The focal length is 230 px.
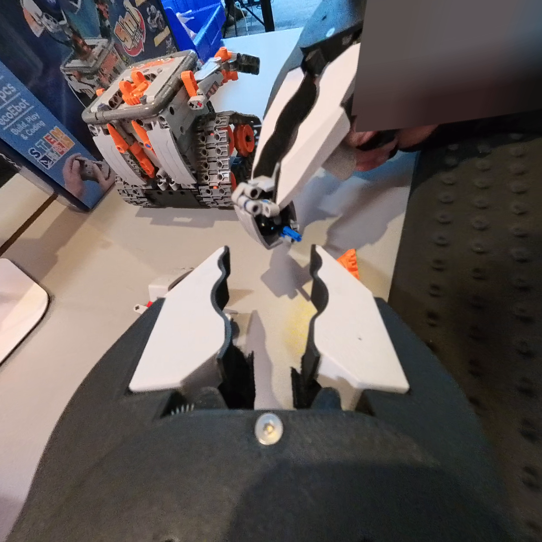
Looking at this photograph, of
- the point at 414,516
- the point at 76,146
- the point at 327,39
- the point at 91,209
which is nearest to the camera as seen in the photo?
the point at 414,516

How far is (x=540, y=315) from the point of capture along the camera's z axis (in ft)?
0.460

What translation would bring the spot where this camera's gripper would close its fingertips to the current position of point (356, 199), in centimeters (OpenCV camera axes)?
(8.8, -5.9, 8.4)

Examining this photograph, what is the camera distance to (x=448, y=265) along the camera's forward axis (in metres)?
0.165

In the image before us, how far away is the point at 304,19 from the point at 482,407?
136.76 inches

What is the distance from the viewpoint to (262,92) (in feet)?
1.241

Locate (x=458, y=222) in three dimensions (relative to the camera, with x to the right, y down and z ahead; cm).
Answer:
(14.7, -3.8, 17.9)

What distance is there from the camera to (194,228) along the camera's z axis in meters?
0.268

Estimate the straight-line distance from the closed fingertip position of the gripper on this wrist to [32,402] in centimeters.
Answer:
26.5

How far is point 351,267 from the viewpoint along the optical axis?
0.195 m

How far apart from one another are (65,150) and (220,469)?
39.4 centimetres

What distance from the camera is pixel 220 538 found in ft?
0.119

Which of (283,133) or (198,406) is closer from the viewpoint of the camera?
(198,406)

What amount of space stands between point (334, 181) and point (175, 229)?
7.65 inches

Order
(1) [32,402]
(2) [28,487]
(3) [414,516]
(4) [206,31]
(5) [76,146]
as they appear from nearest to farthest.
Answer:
1. (3) [414,516]
2. (2) [28,487]
3. (1) [32,402]
4. (5) [76,146]
5. (4) [206,31]

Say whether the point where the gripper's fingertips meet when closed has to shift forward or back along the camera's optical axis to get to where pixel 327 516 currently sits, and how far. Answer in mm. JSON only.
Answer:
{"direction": "back", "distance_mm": 113}

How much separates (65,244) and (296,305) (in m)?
0.326

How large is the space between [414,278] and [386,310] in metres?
0.105

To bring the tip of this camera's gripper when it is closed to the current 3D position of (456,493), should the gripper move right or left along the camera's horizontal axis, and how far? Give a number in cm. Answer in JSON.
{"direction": "right", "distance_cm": 3.3}

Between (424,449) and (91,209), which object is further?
(91,209)

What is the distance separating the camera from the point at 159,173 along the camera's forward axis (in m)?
0.247

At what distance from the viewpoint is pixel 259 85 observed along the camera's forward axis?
0.391 m

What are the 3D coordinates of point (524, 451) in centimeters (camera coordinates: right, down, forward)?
(12.8, 9.1, 11.5)

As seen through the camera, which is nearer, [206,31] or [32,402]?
[32,402]

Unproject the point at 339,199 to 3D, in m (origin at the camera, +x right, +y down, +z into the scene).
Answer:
(0.073, -0.076, 0.241)

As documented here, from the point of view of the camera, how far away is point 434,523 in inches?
1.48

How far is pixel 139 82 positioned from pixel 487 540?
12.17 inches
